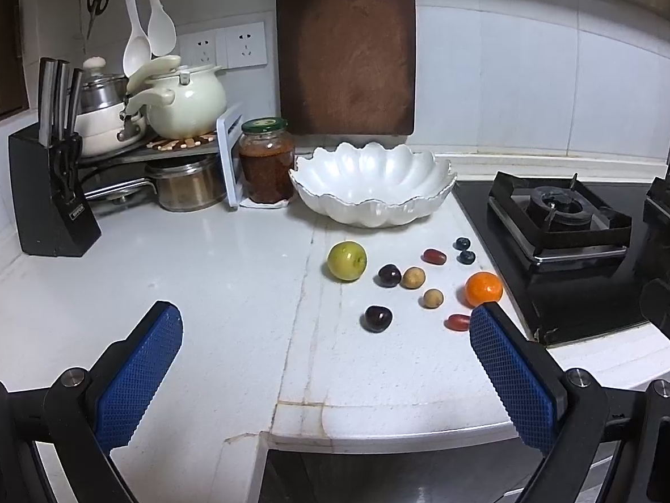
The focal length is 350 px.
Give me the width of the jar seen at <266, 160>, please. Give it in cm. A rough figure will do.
10
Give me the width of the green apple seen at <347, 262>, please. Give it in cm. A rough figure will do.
5
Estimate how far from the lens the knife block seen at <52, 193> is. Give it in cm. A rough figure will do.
43
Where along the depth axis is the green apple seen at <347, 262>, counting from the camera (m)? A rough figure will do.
0.41
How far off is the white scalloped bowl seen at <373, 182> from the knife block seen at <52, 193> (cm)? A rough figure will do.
58
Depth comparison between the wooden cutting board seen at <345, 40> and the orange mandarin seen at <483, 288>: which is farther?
wooden cutting board
